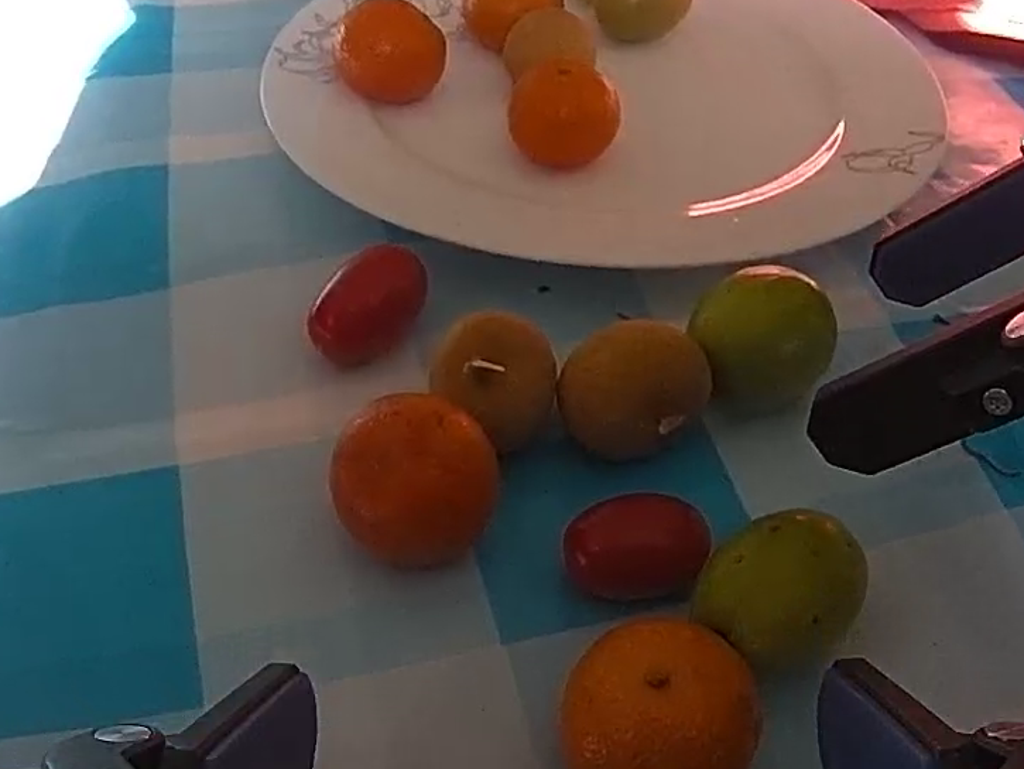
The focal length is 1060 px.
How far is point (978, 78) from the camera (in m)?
0.346
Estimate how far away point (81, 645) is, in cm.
18.2
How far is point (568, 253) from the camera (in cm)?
23.5
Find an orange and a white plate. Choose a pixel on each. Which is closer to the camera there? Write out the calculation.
Orange: at (657, 710), depth ≈ 15.6 cm
White plate: at (783, 116), depth ≈ 30.1 cm
Compare the depths: 15.6 < 30.1
Answer: orange
